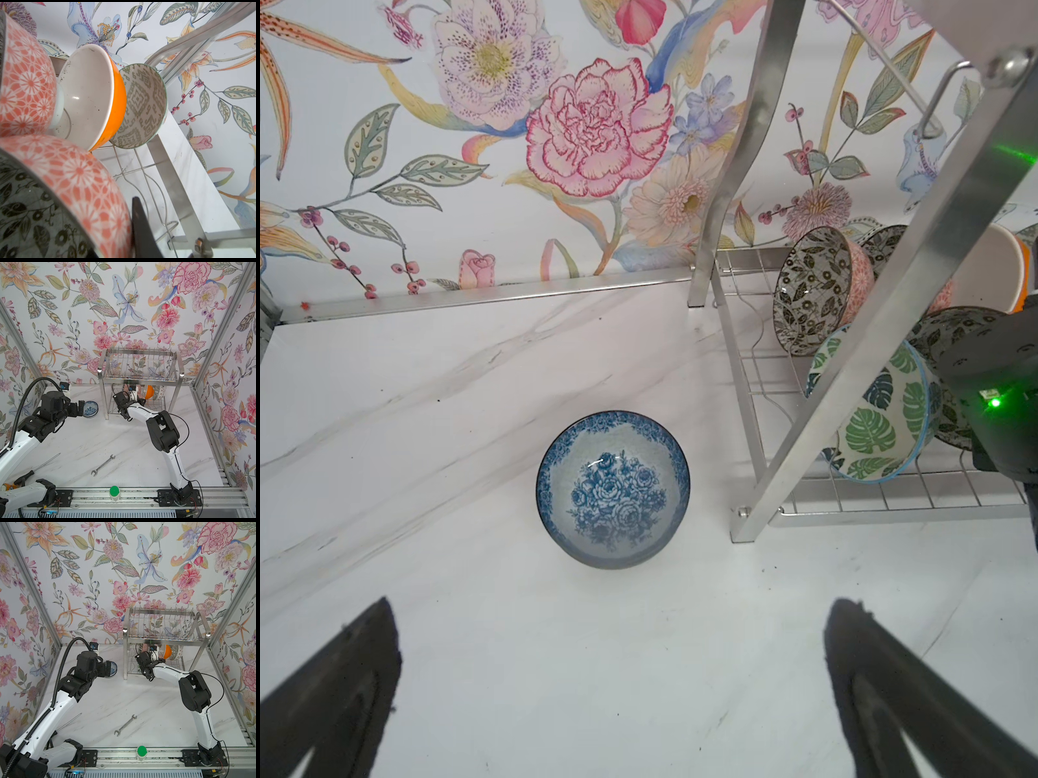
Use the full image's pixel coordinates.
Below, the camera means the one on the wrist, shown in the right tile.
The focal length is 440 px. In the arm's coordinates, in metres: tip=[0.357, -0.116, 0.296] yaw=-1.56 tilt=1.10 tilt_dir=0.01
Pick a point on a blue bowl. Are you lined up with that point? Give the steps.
Blue bowl: pixel (612, 488)
Spot straight below the gripper: (616, 690)
Error right in the image ≈ -0.004 m
Error up in the image ≈ 0.135 m
Image right, in the arm's axes = (cos(yaw), sin(yaw)) = (cos(-1.56), sin(-1.56)) = (0.011, -1.000)
Image up, in the arm's axes = (-sin(yaw), cos(yaw)) = (1.000, 0.011)
Move = error right · image right + error up · image up = -0.004 · (0.011, -1.000) + 0.135 · (1.000, 0.011) = (0.135, 0.005) m
Goal = tip + move = (0.357, -0.116) + (0.135, 0.005) = (0.492, -0.111) m
Distance to move = √(0.135² + 0.005²) = 0.135 m
Lined up (within 0.02 m)? 0.135 ≥ 0.02, so no
